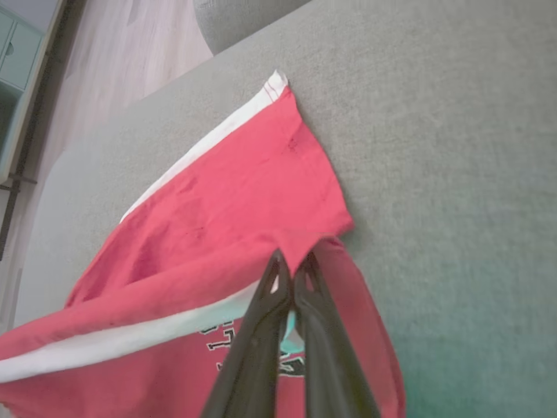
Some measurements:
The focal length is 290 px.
[request] whether the spot at (x=93, y=103) is farther from the viewer than the spot at (x=69, y=60)
[reply] nope
[request] how far away is the spot at (x=10, y=114) from the camera in this shot
[centimeters] Answer in a sentence.
[reply] From the viewpoint of this photo, the spot at (x=10, y=114) is 175 cm away.
[request] How far from the camera would you say the spot at (x=521, y=215) is? [centimeters] Answer in a sentence.
[reply] The range from the camera to the spot at (x=521, y=215) is 12 cm.
[request] how far the spot at (x=456, y=155) from the spot at (x=521, y=215)
[centimeters] Answer in a sentence.
[reply] As the crow flies, the spot at (x=456, y=155) to the spot at (x=521, y=215) is 4 cm.
[request] Along the viewing direction, how far away is the spot at (x=221, y=111)? [centimeters] Answer in a sentence.
[reply] In camera coordinates, the spot at (x=221, y=111) has a depth of 26 cm.
[request] From this vantage point, how far off is the spot at (x=178, y=24)? [centimeters] Answer in a sentence.
[reply] Looking through the camera, the spot at (x=178, y=24) is about 124 cm away.
[request] What's the distance to the spot at (x=456, y=155) from the camera position? [centimeters] Answer in a sentence.
[reply] Measured from the camera, the spot at (x=456, y=155) is 14 cm away.
[request] Measure the spot at (x=69, y=60) to the spot at (x=93, y=103), straight line. [centimeters] Answer in a sentence.
[reply] The estimated distance from the spot at (x=93, y=103) to the spot at (x=69, y=60) is 81 cm.
